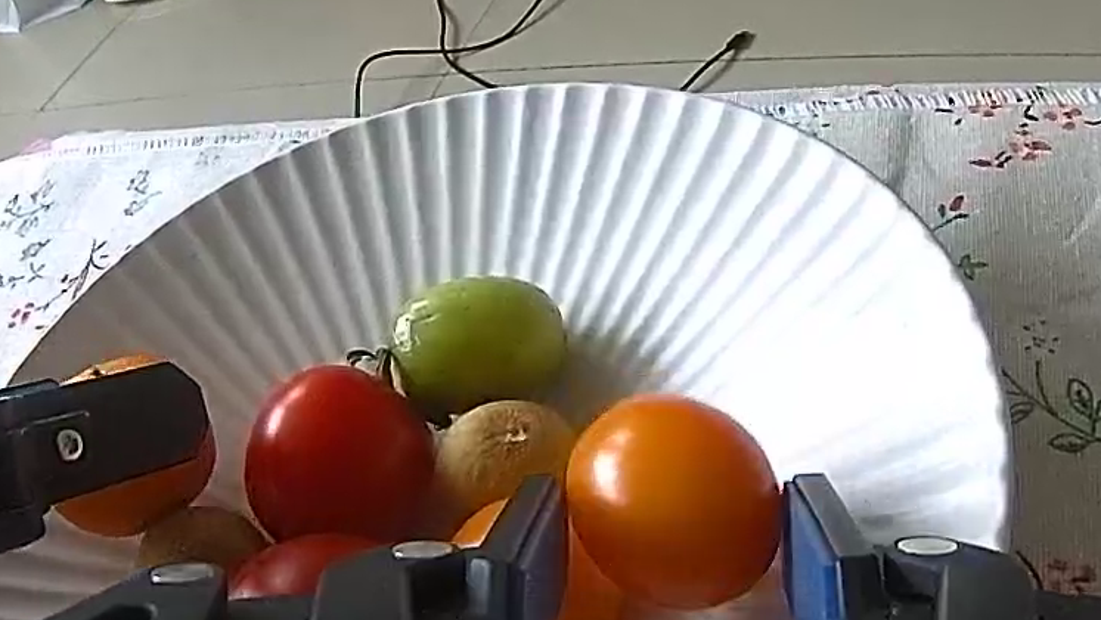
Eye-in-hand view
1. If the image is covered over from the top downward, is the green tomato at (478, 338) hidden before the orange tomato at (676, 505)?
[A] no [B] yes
B
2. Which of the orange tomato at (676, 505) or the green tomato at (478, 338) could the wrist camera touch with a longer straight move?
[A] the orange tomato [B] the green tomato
B
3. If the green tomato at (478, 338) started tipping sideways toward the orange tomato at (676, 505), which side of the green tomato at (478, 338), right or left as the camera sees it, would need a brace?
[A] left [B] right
B
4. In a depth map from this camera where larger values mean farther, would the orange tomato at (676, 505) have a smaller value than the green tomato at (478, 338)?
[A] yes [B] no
A
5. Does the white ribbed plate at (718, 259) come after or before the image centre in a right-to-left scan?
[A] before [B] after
A
